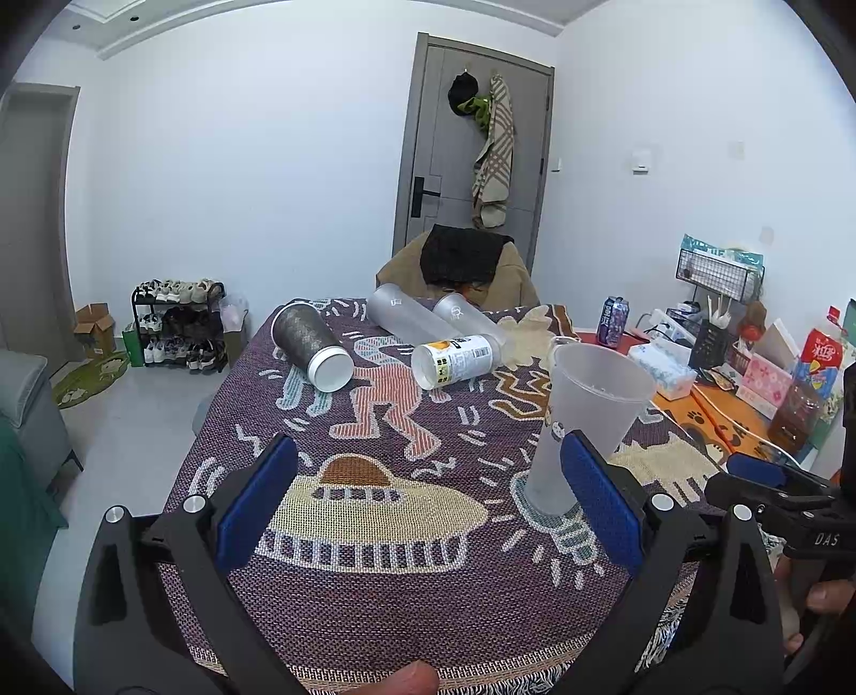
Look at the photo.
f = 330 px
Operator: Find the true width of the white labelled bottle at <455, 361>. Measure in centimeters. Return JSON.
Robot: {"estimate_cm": 5.9}
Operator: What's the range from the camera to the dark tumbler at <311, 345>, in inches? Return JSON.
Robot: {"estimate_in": 16.3}
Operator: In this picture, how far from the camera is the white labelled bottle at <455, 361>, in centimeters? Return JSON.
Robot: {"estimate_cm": 44.5}
